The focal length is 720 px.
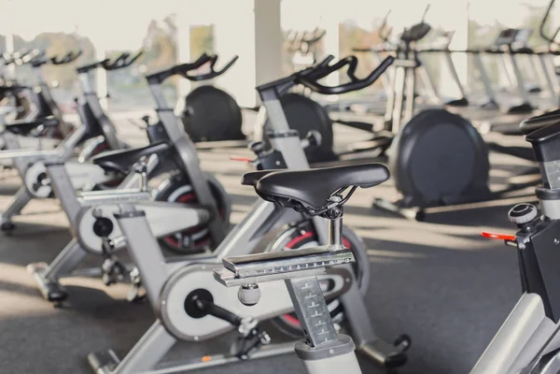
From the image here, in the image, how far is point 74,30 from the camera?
9516 millimetres

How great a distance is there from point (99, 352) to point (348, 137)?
6566 mm

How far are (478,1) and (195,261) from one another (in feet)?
32.1

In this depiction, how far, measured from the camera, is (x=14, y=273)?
3.62 metres

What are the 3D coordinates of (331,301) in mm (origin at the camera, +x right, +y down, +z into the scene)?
(181, 400, 2535)

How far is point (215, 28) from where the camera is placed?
32.7 ft

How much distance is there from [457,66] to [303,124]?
6204mm

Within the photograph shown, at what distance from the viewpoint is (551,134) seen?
1.49 m

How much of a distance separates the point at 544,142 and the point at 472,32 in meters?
10.4

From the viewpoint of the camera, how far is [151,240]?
2.23m

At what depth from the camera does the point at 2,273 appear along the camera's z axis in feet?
11.9

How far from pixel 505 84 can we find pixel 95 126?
35.4 feet

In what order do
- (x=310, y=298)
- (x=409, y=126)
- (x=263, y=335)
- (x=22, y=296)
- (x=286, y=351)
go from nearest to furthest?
1. (x=310, y=298)
2. (x=263, y=335)
3. (x=286, y=351)
4. (x=22, y=296)
5. (x=409, y=126)

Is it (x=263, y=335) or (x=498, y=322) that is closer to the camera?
(x=263, y=335)

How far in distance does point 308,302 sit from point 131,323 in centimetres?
175

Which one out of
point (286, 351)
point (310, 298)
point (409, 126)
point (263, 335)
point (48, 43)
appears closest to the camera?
point (310, 298)

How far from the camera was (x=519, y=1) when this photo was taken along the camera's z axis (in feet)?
36.9

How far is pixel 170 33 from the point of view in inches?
407

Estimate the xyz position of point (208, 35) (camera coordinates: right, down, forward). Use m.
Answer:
(-1.01, -2.13, 10.23)

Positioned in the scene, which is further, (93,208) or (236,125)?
(236,125)

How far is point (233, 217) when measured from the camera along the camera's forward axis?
4.80 metres

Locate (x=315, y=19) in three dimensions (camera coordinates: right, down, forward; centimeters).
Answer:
(53, -252, 1090)

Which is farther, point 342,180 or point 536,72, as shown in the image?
point 536,72
